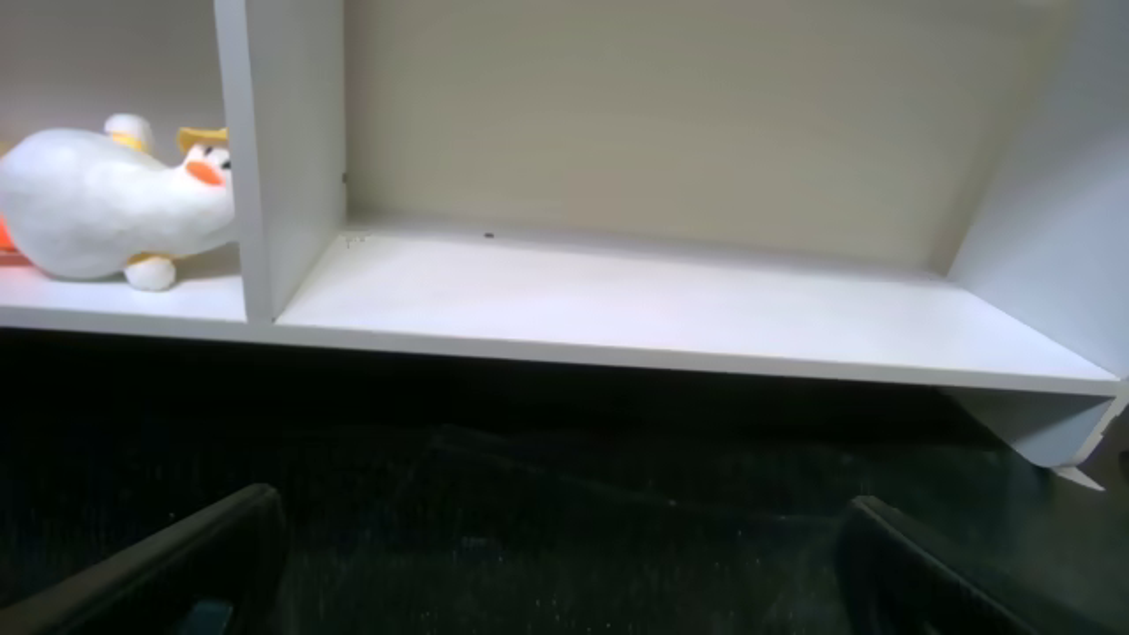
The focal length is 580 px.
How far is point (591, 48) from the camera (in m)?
0.431
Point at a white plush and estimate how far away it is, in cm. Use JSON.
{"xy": [97, 201], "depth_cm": 28.4}
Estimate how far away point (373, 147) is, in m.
0.453
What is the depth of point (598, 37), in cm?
42.8
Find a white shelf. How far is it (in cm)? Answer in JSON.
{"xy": [687, 302], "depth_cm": 38.7}
